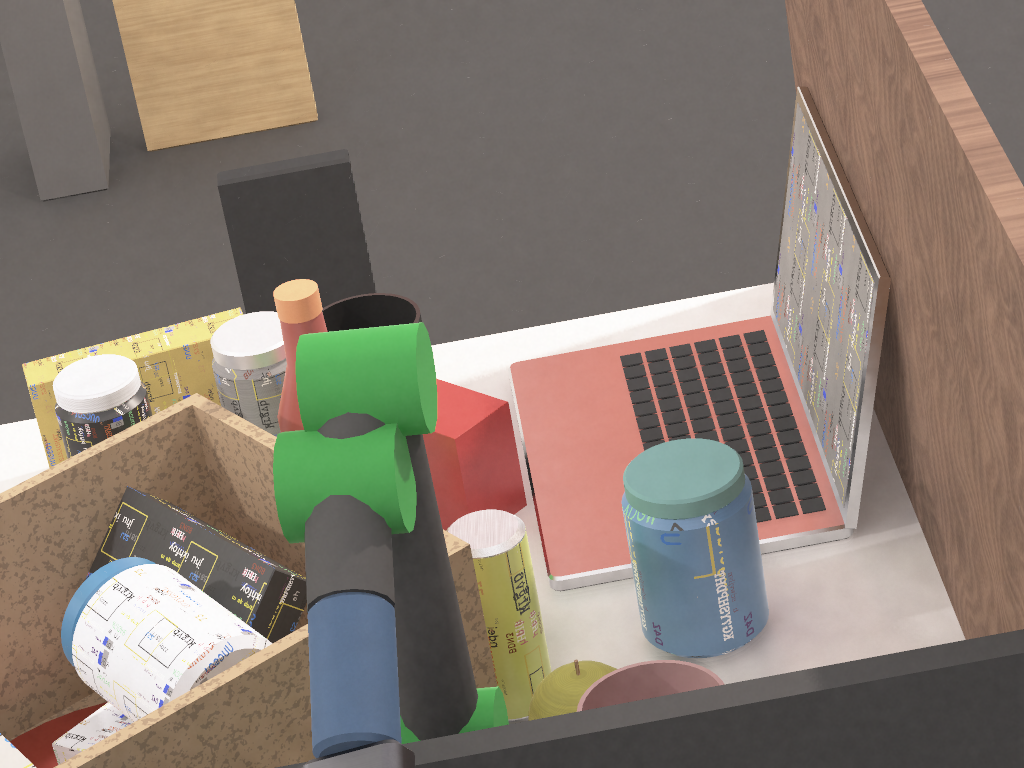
Of the laptop at (725,389) and the jar at (694,548), nearest the camera position is the jar.
The depth at the can at (508,604) is two hundred two centimetres.
The actual distance between the jar at (694,548) and point (501,566) is close to thirteen centimetres.
The camera sees point (750,677) at a depth of two hundred seven centimetres.
Looking through the camera, point (800,250) is about two hundred thirty-four centimetres away.
Looking at point (765,263) and point (725,599), what sits nearer the lens is point (725,599).
